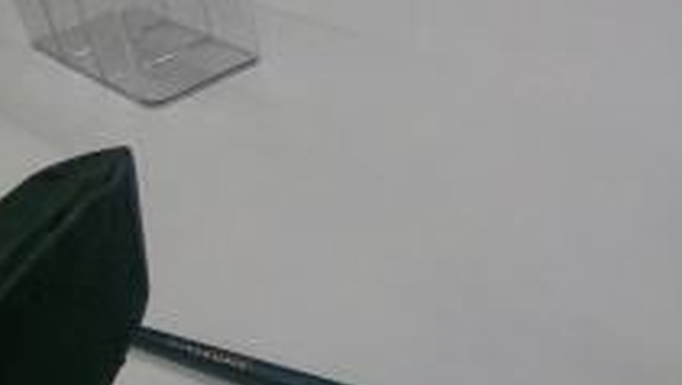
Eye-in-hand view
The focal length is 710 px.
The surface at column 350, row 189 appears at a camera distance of 23.5cm.
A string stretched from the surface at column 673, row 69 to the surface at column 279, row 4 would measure 21.0cm.
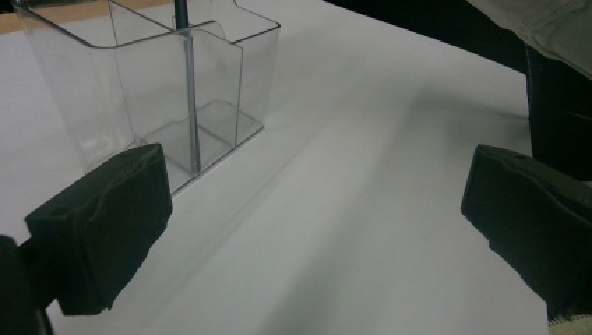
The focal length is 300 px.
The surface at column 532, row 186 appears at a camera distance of 6.6cm.
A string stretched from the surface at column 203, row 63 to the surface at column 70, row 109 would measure 7.0cm.
